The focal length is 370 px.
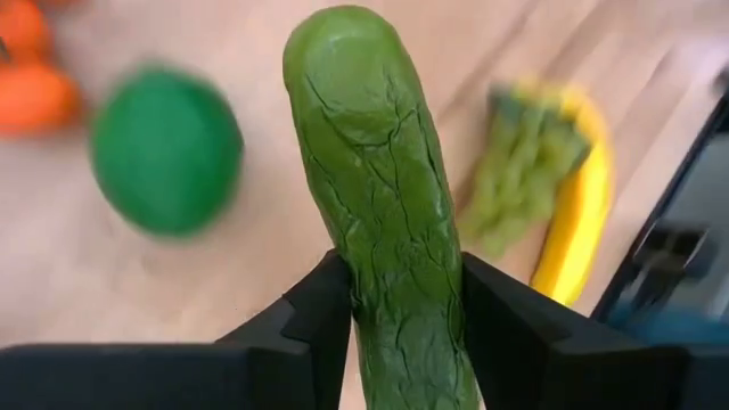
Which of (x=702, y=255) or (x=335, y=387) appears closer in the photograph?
(x=335, y=387)

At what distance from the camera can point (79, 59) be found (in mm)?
200

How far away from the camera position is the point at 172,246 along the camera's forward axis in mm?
217

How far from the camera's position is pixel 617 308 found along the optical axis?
0.337 m

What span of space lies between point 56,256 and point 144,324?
58mm

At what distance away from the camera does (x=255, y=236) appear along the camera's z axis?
23.3cm

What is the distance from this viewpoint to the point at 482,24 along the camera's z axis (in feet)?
0.955

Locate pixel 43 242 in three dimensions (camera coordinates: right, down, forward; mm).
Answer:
(-173, 18, 195)

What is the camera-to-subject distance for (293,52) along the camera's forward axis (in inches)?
3.05

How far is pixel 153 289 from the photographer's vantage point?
0.213 m

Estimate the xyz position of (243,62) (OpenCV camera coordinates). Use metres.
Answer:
(-0.078, -0.092, 0.230)

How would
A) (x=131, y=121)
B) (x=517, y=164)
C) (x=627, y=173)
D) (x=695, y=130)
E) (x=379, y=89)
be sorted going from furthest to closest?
(x=695, y=130) → (x=627, y=173) → (x=517, y=164) → (x=131, y=121) → (x=379, y=89)

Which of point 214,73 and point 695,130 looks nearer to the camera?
point 214,73

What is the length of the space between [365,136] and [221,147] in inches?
4.83

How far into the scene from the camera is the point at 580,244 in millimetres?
284

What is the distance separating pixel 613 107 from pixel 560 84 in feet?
0.218

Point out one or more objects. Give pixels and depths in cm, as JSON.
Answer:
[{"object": "green cucumber", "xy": [365, 171], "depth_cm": 8.3}]

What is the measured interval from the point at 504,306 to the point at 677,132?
0.429 metres
